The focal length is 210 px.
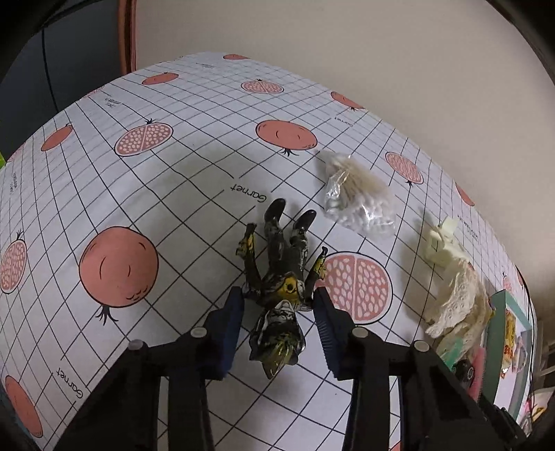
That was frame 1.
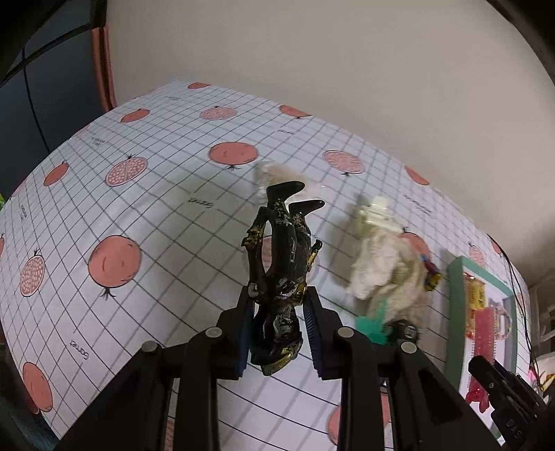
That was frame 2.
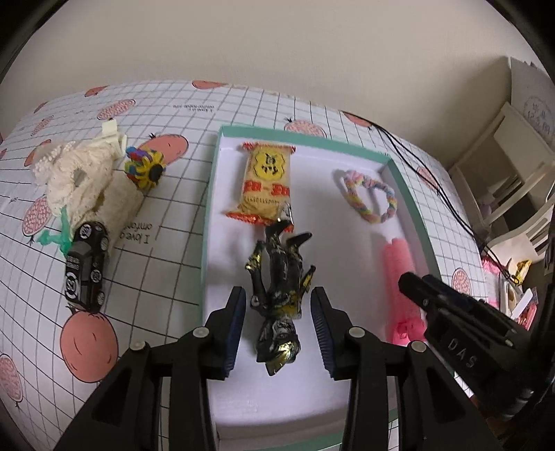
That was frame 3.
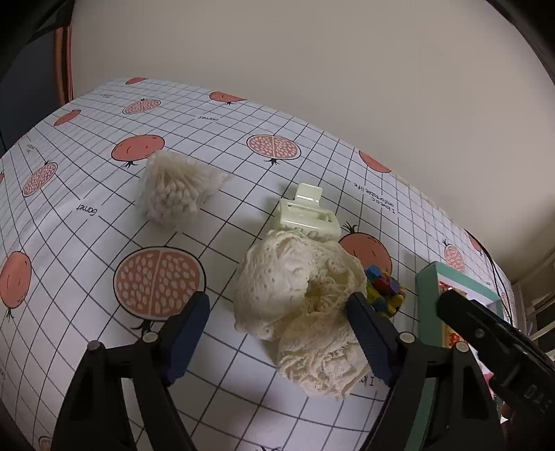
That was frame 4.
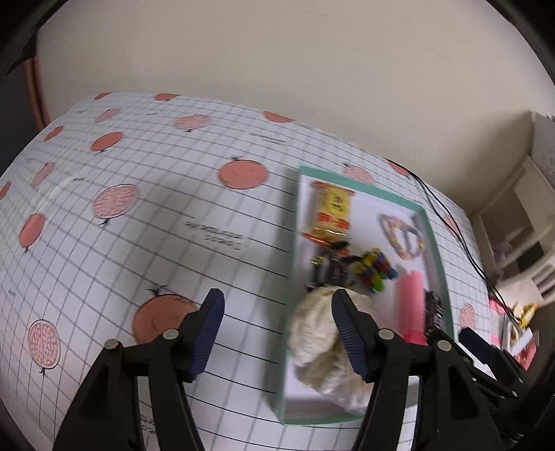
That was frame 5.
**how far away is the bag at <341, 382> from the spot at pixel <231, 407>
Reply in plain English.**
My estimate is 9.8 centimetres.

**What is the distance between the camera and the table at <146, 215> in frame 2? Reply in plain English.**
Its depth is about 21.1 centimetres.

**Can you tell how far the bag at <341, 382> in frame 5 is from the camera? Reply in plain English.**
It's about 13.1 centimetres away.

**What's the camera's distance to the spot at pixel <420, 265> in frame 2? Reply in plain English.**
The spot at pixel <420, 265> in frame 2 sits about 17.8 centimetres away.

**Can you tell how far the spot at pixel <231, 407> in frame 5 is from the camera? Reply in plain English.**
About 14.1 centimetres from the camera.

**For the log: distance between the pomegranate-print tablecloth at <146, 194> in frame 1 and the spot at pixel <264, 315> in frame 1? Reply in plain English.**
Looks like 13.5 centimetres.

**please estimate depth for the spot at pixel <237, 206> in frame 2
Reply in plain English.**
I'd estimate 23.7 centimetres.

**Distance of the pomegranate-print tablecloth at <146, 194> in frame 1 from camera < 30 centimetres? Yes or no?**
Yes

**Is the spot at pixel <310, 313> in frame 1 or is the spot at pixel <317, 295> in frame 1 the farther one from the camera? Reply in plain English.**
The spot at pixel <310, 313> in frame 1.

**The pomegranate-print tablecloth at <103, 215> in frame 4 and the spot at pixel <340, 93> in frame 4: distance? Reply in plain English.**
About 38.3 centimetres apart.

